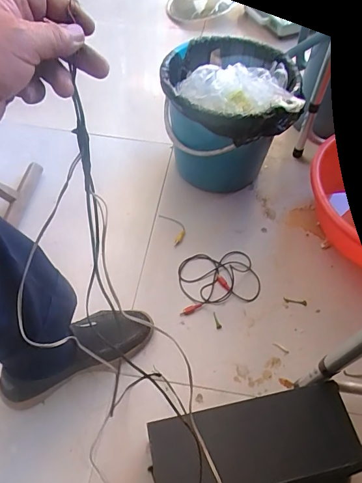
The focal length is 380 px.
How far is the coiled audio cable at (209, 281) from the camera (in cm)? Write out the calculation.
Opposite edges: (178, 282), (260, 282)
True size ≈ 16.5 cm
Size in pixels = 260 − 178 = 82 px
Distance from the camera = focal length × true size / size in pixels = 380 × 16.5 / 82 = 76.5 cm
